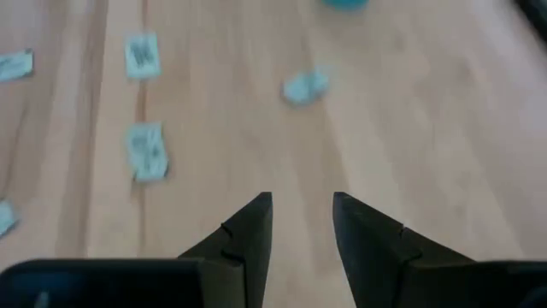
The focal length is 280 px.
How far off is the spot at pixel (x=426, y=124) from whoever took this picture, in centimetres? Reply in plain English. Roughly 29.2 cm.
Which of the two, the spot at pixel (x=22, y=97) or the spot at pixel (x=431, y=42), is further from the camera? Reply in plain English. The spot at pixel (x=431, y=42) is the farther one.
Distance from the spot at pixel (x=285, y=228) to the spot at pixel (x=261, y=272), in centimetres? Reply in plain English. Around 16.5 cm.
Checking: how far is the spot at pixel (x=361, y=40) from my camera right now, in centimetres? Reply in plain English. That's 33.6 cm.
What's the distance to the spot at pixel (x=285, y=228) from the camera position, in centimetres? Reply in plain English. 24.0 cm.
please estimate depth for the spot at pixel (x=261, y=272)
I need it in centimetres. Reply in plain English. About 7.9 cm.
If I drew a straight line from the spot at pixel (x=22, y=97) to the spot at pixel (x=361, y=40), how long would it be, in centimetres? Reply in plain English. About 37.8 cm.
What is the depth value of the spot at pixel (x=133, y=192), in centimetres? Reply in plain English. About 24.7 cm from the camera.
